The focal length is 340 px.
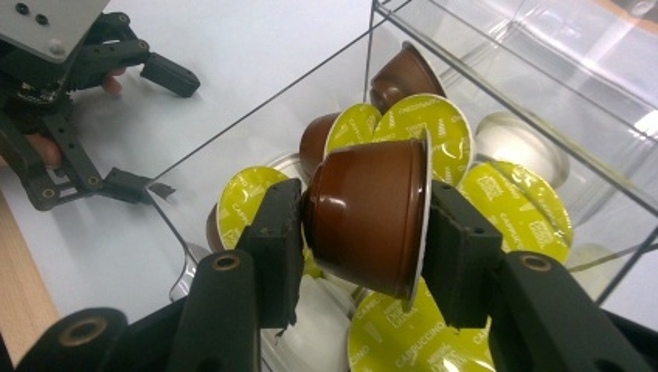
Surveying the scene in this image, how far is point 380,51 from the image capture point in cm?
18.3

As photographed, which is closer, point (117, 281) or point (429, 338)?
point (429, 338)

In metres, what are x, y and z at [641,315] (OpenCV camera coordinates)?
(0.187, 0.077, 0.200)

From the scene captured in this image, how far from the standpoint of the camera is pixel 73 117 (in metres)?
0.277

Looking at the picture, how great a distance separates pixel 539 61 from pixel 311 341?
1.000 feet

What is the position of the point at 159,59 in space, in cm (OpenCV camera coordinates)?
(-12.8, -9.7, 25.4)

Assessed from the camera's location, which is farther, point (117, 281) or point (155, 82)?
point (155, 82)

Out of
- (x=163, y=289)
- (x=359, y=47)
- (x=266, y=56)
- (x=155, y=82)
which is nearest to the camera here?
(x=359, y=47)

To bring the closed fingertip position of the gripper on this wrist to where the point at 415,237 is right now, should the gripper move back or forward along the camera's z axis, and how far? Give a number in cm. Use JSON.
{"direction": "back", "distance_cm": 3.9}

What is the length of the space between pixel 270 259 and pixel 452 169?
0.104 metres

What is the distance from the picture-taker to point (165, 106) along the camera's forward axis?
0.915ft

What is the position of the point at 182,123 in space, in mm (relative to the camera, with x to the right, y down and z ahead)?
(-117, -51, 271)

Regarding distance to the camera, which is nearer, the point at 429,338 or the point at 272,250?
the point at 272,250

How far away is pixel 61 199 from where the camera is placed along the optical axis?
19.2cm

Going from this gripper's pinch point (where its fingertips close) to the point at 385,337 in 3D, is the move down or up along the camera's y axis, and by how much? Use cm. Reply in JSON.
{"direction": "down", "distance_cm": 4.6}

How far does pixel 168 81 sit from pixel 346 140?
0.180 meters

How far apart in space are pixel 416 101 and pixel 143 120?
0.224 meters

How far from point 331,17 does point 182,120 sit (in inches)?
6.66

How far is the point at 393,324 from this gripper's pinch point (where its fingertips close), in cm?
4.6

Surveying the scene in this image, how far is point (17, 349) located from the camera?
0.665ft

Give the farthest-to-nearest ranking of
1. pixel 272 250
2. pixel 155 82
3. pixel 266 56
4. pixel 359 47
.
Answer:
pixel 266 56, pixel 155 82, pixel 359 47, pixel 272 250

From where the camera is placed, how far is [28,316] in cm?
21.0

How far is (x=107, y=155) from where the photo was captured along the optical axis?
25.9 centimetres

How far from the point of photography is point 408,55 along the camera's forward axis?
0.584ft

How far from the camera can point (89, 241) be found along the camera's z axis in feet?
0.754

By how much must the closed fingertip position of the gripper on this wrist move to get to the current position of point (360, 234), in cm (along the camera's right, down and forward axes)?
(-0.2, 0.3, -3.6)

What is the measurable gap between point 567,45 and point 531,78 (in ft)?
0.183
